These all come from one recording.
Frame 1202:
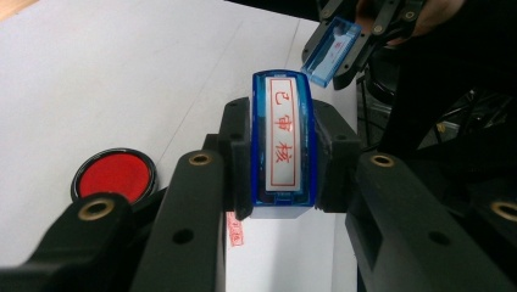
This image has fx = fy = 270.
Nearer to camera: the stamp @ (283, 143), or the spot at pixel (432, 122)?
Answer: The stamp @ (283, 143).
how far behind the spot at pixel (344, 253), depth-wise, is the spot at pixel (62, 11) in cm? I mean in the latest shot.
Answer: 16.5 cm.
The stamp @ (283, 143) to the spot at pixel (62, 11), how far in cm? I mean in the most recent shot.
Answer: 47.0 cm.
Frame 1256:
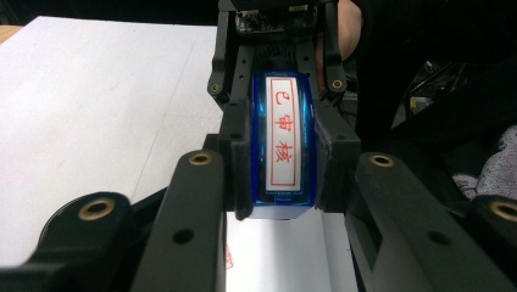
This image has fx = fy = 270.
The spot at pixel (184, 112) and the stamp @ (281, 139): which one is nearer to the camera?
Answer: The stamp @ (281, 139).
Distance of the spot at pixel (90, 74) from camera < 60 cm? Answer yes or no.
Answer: Yes.
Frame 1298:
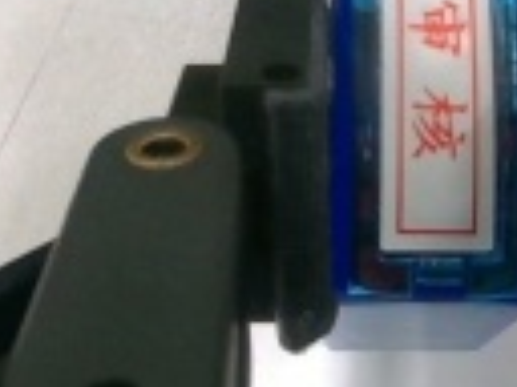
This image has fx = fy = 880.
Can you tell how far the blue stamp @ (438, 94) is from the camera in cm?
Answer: 9.6 cm.
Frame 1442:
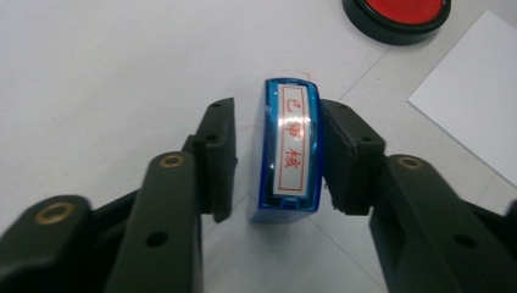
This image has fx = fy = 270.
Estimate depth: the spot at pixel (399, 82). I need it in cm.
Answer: 16.3 cm.
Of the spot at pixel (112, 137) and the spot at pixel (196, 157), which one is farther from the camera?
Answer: The spot at pixel (112, 137).
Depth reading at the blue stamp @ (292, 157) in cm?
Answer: 9.0 cm.
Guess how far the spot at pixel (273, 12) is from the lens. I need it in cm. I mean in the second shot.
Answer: 15.7 cm.
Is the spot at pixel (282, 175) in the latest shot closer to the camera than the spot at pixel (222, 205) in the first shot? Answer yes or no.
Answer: No.
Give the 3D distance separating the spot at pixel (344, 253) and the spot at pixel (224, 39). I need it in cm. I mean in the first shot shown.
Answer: 33.8 cm.
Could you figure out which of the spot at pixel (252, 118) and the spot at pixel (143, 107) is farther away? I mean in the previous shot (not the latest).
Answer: The spot at pixel (143, 107).
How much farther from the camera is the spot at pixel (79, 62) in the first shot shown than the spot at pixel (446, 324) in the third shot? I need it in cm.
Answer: 22.6 cm.
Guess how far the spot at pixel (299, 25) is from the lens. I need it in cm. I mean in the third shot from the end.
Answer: 15.4 cm.
